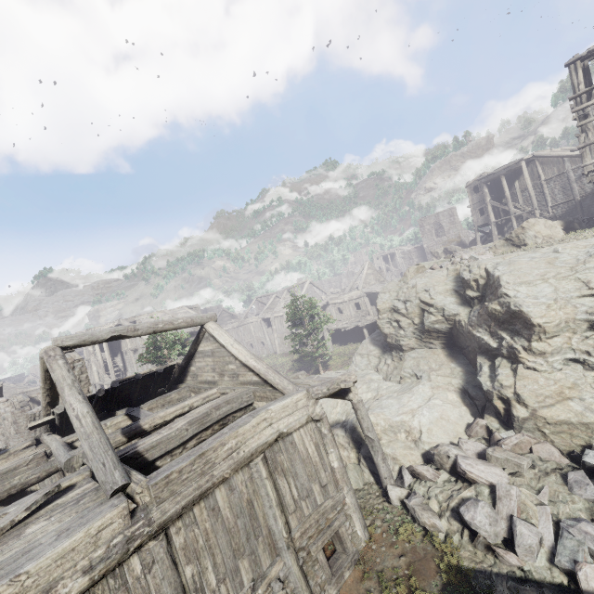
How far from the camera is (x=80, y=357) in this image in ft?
44.1

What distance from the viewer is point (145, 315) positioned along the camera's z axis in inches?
1304

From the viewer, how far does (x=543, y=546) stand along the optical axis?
6.74m

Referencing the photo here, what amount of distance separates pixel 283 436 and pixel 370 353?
42.8 feet

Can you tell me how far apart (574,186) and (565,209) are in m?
2.29

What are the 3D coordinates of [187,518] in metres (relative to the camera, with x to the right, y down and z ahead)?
(-2.07, 4.20, 5.63)

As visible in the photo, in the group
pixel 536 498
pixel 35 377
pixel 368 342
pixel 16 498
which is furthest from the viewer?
pixel 35 377

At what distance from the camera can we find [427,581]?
7.21m

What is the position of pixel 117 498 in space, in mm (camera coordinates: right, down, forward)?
(-3104, 3489, 5133)

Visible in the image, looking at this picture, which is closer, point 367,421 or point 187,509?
point 187,509

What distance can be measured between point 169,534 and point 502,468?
880 cm

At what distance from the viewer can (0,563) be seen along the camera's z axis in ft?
14.4

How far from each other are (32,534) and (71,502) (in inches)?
28.5

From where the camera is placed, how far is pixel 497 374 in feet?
34.6

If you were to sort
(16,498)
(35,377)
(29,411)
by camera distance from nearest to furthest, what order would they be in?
(16,498)
(29,411)
(35,377)

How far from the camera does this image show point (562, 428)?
29.1ft

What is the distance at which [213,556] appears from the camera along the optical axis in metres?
5.73

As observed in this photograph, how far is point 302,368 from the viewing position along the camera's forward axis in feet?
101

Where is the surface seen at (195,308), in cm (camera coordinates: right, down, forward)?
(-1312, 150, 3834)

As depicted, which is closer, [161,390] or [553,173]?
[161,390]

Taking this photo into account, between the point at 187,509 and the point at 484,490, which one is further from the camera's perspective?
the point at 484,490

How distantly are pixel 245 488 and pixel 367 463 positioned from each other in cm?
663

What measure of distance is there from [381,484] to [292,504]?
522 cm
